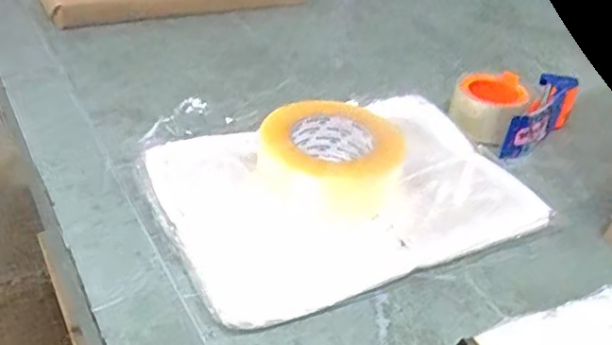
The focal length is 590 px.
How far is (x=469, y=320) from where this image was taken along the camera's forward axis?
1.561ft

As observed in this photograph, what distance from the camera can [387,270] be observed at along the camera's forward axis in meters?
0.492

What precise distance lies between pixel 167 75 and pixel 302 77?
0.181 metres

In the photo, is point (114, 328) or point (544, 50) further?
point (544, 50)

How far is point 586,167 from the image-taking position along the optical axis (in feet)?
2.371

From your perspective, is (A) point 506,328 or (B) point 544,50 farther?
(B) point 544,50

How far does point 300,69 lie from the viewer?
2.731 ft

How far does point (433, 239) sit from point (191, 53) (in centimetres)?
47.1

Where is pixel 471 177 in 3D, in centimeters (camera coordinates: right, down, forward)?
(16.9, 0.5, 60.0)

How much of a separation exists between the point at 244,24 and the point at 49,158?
44.4cm

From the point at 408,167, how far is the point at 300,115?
0.406 feet

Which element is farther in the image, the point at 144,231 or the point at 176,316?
the point at 144,231

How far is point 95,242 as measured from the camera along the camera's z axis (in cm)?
50.8

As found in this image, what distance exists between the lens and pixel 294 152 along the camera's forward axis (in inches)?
22.04

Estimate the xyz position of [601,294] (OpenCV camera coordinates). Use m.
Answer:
(0.243, 0.100, 0.484)

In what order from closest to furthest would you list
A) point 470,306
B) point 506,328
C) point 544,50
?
1. point 506,328
2. point 470,306
3. point 544,50

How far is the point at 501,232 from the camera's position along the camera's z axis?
0.552 meters

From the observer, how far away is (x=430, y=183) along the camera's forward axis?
1.928 ft

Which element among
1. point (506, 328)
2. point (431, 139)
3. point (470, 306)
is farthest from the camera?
point (431, 139)

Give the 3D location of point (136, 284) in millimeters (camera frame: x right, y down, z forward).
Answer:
(-135, 90, 469)

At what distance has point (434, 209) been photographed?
1.831 feet

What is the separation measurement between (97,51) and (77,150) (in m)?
0.259

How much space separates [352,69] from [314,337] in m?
0.486
